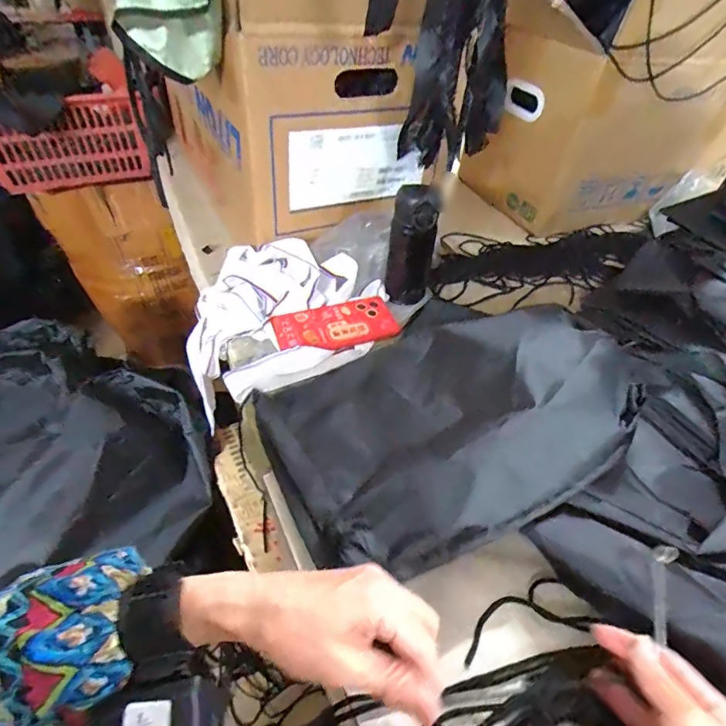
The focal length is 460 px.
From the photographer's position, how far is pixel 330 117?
1.834 ft

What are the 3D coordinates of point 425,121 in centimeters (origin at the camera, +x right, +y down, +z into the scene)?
(8.1, -31.2, 59.2)

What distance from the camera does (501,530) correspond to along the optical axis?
36.9 cm

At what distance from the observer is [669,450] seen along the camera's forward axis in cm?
47.9

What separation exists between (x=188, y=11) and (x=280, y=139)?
14.4cm

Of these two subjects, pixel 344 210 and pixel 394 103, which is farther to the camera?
pixel 344 210

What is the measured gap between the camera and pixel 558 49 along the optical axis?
0.689 meters

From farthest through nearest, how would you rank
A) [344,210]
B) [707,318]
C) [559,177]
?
[559,177]
[344,210]
[707,318]

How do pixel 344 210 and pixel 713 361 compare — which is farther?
pixel 344 210

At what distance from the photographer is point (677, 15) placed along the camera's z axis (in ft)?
1.962

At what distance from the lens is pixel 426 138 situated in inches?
24.00

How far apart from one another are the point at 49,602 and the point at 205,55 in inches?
20.72

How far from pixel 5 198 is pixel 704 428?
1276 millimetres

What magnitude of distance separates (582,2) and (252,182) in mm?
506

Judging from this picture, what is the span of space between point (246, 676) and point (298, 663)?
0.812 metres

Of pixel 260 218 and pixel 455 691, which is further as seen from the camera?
pixel 260 218

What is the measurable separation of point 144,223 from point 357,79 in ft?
2.366

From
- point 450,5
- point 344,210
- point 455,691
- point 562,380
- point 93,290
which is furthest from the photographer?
point 93,290

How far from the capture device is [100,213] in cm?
103.7

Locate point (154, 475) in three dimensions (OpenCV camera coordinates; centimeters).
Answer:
(-34.0, 18.3, 74.7)

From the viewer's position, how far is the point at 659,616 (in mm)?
308

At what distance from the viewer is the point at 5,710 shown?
0.244 m

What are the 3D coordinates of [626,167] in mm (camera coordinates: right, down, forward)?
(447, -332, 778)
